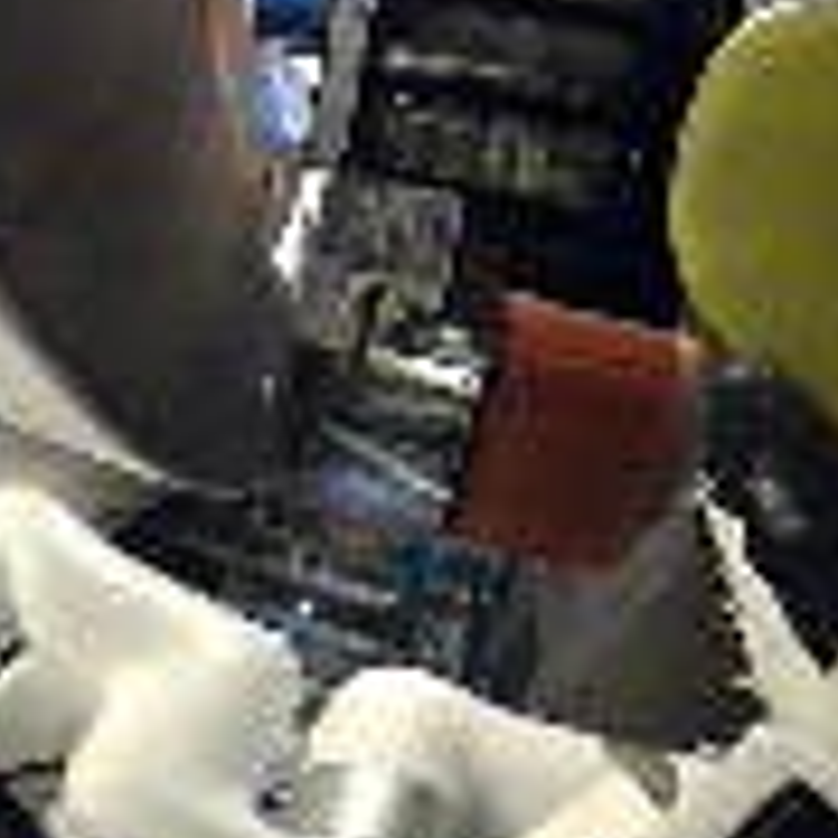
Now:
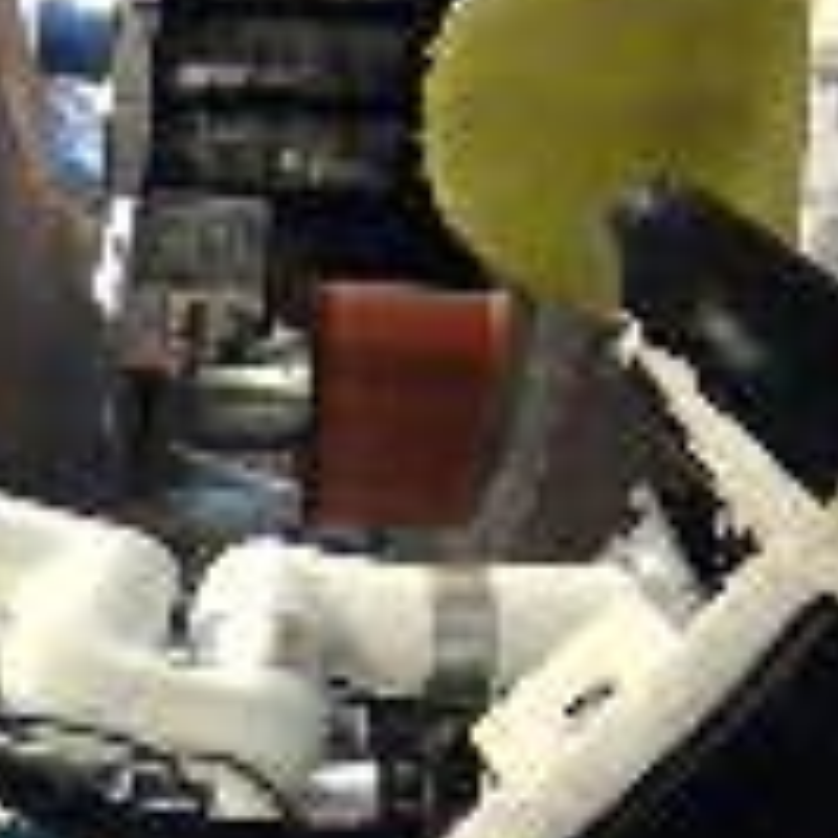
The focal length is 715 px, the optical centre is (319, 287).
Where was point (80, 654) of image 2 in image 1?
[150, 789]
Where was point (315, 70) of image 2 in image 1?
[531, 70]
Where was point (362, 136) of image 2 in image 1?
[571, 144]
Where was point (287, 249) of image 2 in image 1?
[478, 248]
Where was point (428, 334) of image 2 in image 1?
[605, 364]
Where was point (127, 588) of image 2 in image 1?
[238, 713]
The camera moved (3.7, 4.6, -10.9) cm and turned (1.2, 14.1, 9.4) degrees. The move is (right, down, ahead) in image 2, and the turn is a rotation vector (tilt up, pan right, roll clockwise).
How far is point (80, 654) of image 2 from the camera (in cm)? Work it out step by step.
Match in image 1: (150, 789)
Lens distortion: too large to triangulate
Depth ≈ 36.2 cm
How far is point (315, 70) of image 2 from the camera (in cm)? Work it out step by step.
Match in image 1: (531, 70)
Lens distortion: too large to triangulate
Depth ≈ 354.7 cm
